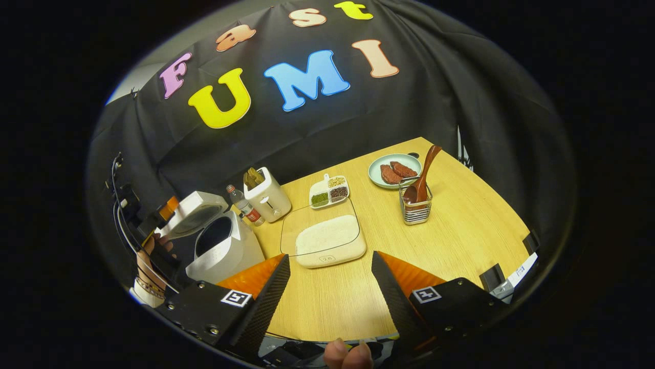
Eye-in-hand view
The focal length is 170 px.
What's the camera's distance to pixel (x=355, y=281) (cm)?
Its depth is about 32.6 cm.
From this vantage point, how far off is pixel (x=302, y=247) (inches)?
About 17.5 in from the camera.
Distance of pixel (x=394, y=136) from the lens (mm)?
I'd say 806 mm.
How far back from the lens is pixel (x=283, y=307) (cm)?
Roughly 31.4 cm.
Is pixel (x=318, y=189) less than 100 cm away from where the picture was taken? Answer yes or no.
yes
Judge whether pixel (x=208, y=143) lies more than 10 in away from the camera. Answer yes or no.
yes
